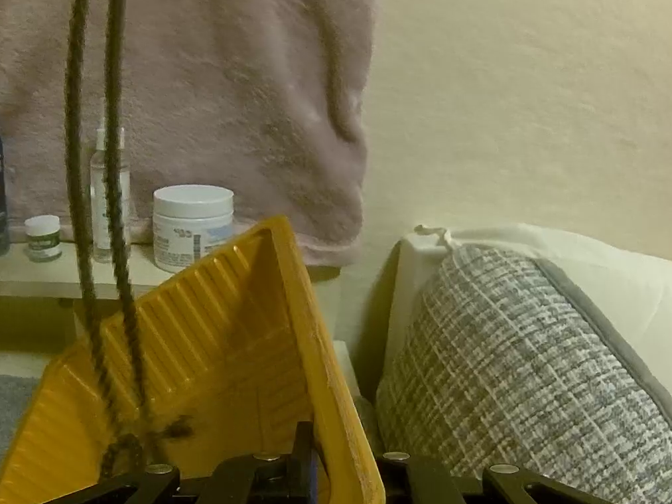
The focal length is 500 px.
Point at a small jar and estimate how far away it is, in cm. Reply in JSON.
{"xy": [42, 238], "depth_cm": 35.3}
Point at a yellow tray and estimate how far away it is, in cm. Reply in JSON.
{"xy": [223, 334], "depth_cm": 33.6}
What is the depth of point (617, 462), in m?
0.20
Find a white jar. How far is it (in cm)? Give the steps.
Location: (192, 228)
Opposite edges: (152, 229), (235, 226)
Span in pixels = sqrt((235 - 152)**2 + (229 - 226)**2) = 83 px
Real span ~ 6.3 cm
Distance = focal length * real span / span in pixels = 500 * 6.3 / 83 = 38.0 cm
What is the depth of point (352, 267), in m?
0.49
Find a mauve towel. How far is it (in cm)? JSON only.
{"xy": [170, 55], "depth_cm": 34.2}
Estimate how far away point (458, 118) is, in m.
0.44
